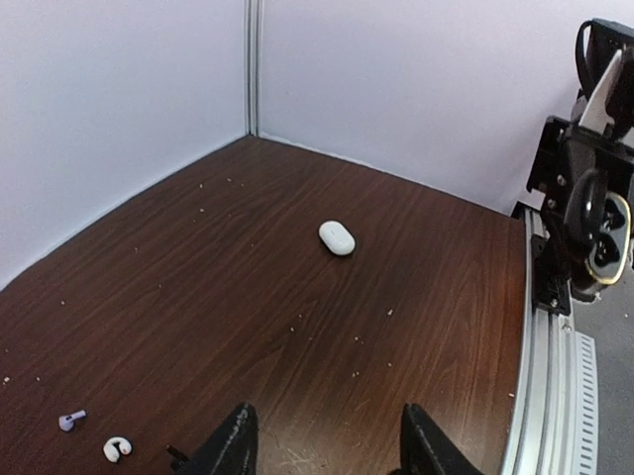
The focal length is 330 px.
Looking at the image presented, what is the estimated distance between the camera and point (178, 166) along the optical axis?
0.69 m

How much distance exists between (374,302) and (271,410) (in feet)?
0.63

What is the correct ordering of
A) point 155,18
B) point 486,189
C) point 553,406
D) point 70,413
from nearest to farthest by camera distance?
point 70,413, point 553,406, point 155,18, point 486,189

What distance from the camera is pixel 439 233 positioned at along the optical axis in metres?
0.55

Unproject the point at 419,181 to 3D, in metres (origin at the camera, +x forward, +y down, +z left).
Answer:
(0.735, -0.152, -0.216)

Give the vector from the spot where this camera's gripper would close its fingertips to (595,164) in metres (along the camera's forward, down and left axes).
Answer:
(0.063, -0.105, -0.167)

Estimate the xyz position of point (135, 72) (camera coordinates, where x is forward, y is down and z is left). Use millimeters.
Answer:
(497, -328, 356)

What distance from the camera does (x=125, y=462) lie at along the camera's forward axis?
0.23 meters

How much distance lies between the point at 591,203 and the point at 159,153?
71.9 centimetres

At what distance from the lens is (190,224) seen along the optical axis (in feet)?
1.71

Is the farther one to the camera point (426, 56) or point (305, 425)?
point (426, 56)

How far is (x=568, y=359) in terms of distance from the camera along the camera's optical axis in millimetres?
352

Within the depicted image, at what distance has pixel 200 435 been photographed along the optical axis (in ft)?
0.89

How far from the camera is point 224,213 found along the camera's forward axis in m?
0.55

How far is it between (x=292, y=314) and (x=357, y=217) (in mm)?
234

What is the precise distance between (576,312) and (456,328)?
0.23m

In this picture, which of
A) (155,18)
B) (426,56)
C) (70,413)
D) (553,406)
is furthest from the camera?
(426,56)

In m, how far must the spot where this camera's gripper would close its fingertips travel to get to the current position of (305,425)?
0.23

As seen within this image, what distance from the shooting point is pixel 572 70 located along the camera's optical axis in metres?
0.45

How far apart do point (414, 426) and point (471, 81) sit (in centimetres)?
67.0

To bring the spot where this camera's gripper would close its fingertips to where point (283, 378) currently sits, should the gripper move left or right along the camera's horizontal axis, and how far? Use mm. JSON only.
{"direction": "left", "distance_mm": 45}

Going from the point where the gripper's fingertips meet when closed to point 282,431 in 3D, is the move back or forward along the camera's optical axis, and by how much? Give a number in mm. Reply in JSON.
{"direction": "forward", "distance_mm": 191}

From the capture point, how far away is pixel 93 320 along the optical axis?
0.35 meters

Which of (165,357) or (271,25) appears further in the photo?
(271,25)

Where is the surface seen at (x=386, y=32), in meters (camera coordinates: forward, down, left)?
(0.587, -0.448, -0.127)

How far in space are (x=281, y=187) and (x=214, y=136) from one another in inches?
11.04

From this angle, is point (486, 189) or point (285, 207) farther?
point (486, 189)
